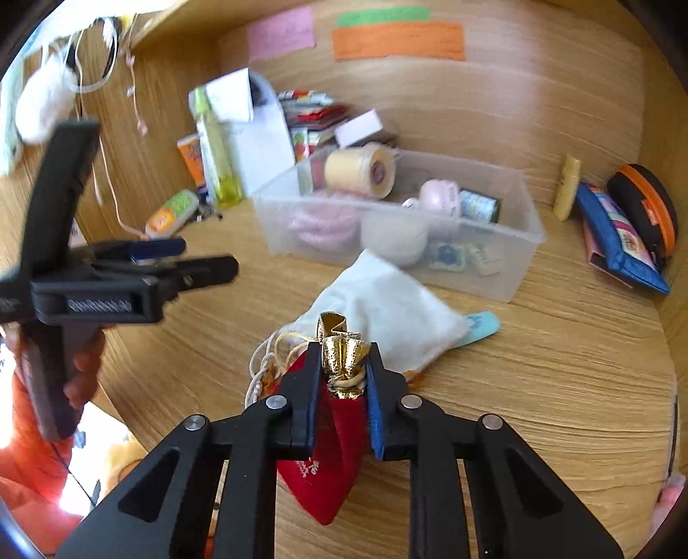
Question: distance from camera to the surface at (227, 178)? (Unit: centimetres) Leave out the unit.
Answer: 38.8

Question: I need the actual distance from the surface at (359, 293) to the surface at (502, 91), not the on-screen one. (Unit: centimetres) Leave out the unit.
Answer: 36.8

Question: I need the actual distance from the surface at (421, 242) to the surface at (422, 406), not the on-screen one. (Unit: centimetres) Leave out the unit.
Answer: 15.2

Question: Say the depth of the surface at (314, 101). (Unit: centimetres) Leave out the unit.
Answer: 31.6

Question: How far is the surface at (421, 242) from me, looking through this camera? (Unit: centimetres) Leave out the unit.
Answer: 20.1

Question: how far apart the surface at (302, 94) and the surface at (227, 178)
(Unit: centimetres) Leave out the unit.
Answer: 19.3

